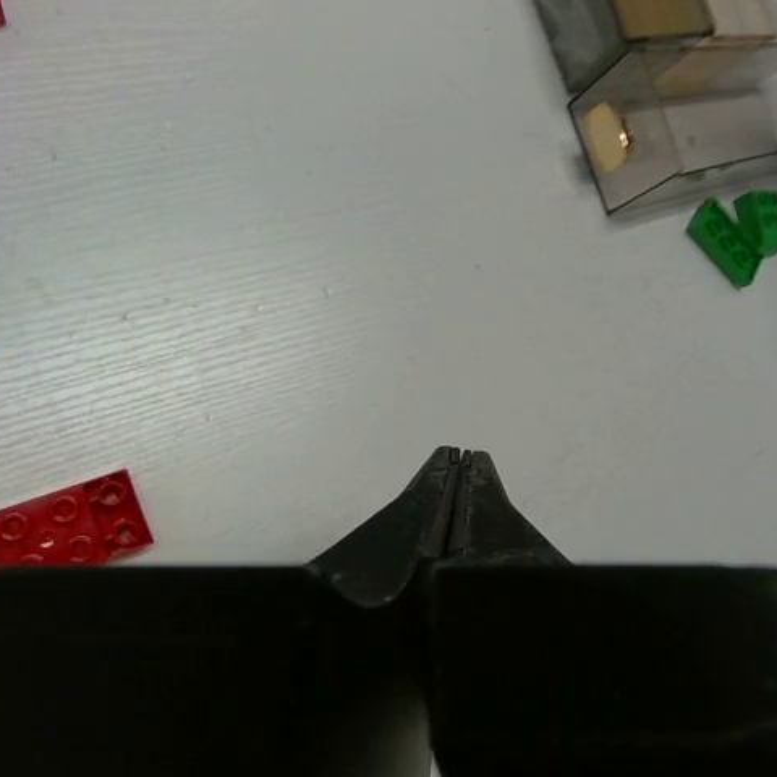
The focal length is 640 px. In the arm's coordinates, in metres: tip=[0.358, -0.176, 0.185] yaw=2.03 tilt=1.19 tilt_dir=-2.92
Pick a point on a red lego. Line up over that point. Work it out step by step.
Red lego: at (93, 522)
Going straight down, the gripper lands at: (286, 506)
Gap right in the image ≈ -0.076 m
Gap up in the image ≈ -0.010 m
Image right, in the arm's axes = (cos(yaw), sin(yaw)) = (cos(2.03), sin(2.03)) = (-0.443, 0.896)
Image up, in the arm's axes = (-sin(yaw), cos(yaw)) = (-0.896, -0.443)
Move = gap right · image right + gap up · image up = -0.076 · (-0.443, 0.896) + (-0.010) · (-0.896, -0.443) = (0.043, -0.064) m
Goal = tip + move = (0.358, -0.176) + (0.043, -0.064) = (0.401, -0.240) m
Length of the move = √(0.043² + (-0.064)²) = 0.077 m
Lined up to begin with (within 0.02 m)? 0.077 ≥ 0.02, so no
